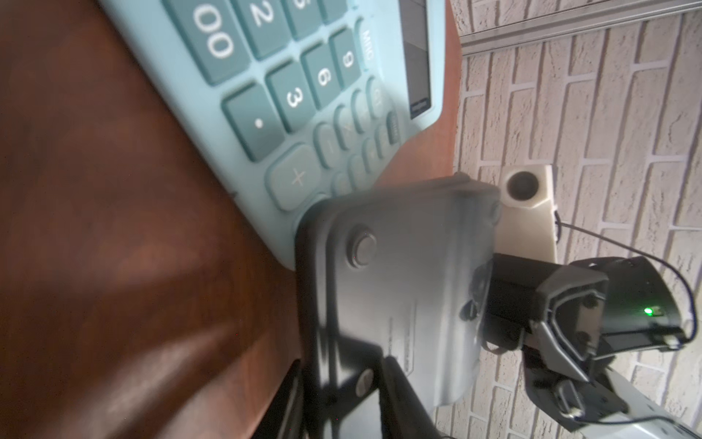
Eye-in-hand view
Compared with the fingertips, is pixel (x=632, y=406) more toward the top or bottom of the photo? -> bottom
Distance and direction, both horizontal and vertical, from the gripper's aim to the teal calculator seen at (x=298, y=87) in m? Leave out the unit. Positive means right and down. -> [-0.016, -0.090]
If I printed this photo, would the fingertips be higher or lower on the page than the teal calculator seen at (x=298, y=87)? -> lower
